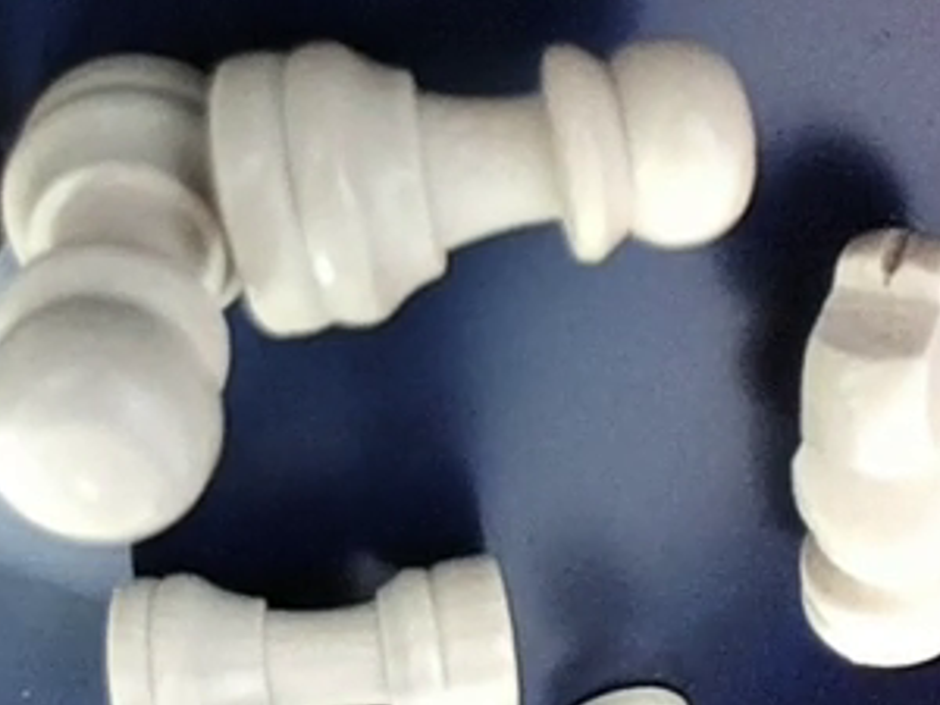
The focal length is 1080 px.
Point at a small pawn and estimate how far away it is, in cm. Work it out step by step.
Location: (355, 177)
Edge pixels: (221, 202), (751, 123)
Span in the image = √((751 − 221)² + (202 − 123)²) = 536 px
Actual span ≈ 3.1 cm
Distance = focal length × actual span / span in the image = 1080 × 3.1 / 536 = 6.2 cm
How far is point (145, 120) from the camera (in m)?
0.063
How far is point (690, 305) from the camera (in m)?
0.076
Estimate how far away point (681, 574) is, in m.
0.092
